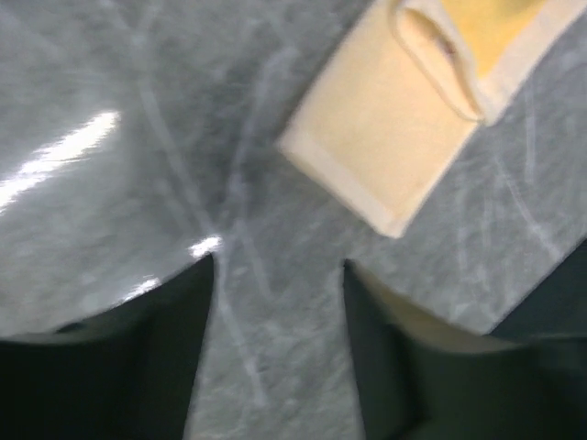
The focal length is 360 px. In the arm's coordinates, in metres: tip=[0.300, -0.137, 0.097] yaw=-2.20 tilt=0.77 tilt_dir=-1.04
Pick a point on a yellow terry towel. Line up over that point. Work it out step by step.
Yellow terry towel: pixel (425, 71)
Going straight down, the gripper lands at: (234, 225)
Offset right in the image ≈ 0.133 m
Offset up in the image ≈ 0.103 m
Image right, in the arm's axes = (cos(yaw), sin(yaw)) = (cos(-2.20), sin(-2.20)) = (-0.589, -0.808)
Image up, in the arm's axes = (-sin(yaw), cos(yaw)) = (0.808, -0.589)
Move = offset right × image right + offset up × image up = 0.133 × (-0.589, -0.808) + 0.103 × (0.808, -0.589) = (0.005, -0.168) m
New position = tip + move = (0.300, -0.137) + (0.005, -0.168) = (0.305, -0.305) m
Length of the move = √(0.005² + (-0.168)²) = 0.168 m
Lined up to begin with (within 0.02 m)? 0.168 ≥ 0.02, so no
